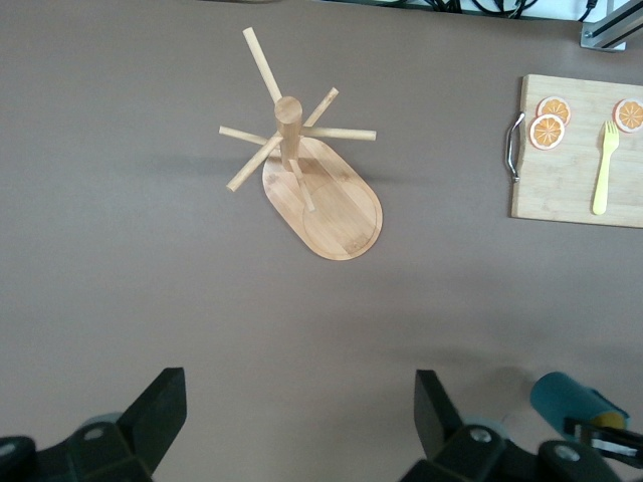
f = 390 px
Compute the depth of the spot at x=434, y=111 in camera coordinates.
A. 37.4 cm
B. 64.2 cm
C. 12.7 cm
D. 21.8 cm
B.
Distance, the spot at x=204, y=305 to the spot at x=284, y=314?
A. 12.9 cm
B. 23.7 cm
A.
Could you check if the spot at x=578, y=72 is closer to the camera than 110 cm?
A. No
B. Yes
B.
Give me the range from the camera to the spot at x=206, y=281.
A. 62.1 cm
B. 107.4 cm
A.
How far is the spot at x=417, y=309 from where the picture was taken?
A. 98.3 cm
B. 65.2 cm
B.
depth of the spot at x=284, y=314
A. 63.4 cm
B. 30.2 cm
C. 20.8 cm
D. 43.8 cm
A.
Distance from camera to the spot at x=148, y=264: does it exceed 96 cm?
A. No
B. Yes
A.
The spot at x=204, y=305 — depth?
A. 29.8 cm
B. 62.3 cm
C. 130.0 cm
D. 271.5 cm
B.
